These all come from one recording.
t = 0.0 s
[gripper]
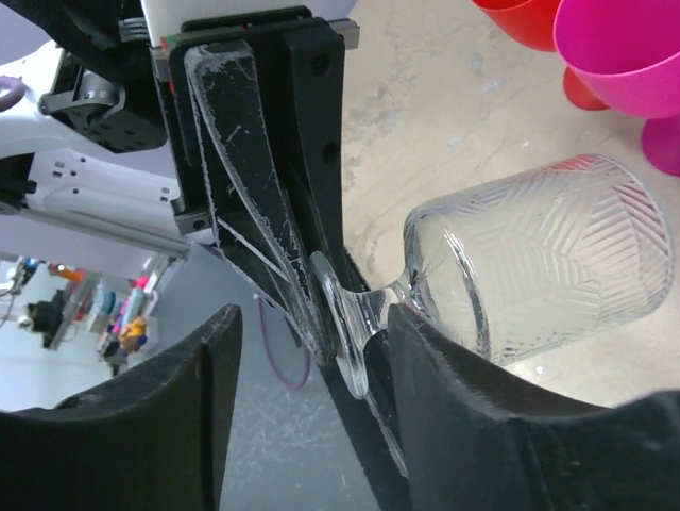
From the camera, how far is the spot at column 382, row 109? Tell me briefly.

It's roughly 605 millimetres from the lens.

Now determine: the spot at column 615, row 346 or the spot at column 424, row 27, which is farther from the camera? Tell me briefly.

The spot at column 424, row 27, I'd say.

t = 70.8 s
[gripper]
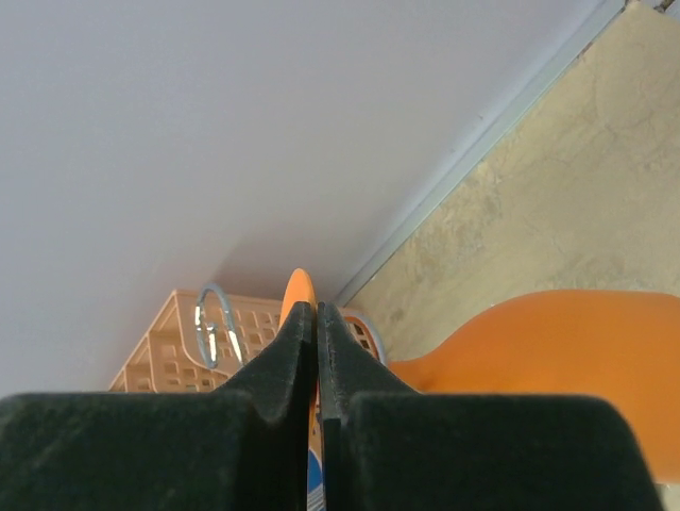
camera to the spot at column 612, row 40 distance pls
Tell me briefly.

The depth is 454 millimetres.

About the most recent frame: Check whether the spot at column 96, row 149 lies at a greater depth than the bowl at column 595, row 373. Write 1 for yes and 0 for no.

1

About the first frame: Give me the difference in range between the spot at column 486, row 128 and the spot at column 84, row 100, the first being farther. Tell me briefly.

229 millimetres, approximately.

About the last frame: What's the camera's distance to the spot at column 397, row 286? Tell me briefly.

Roughly 605 millimetres from the viewpoint.

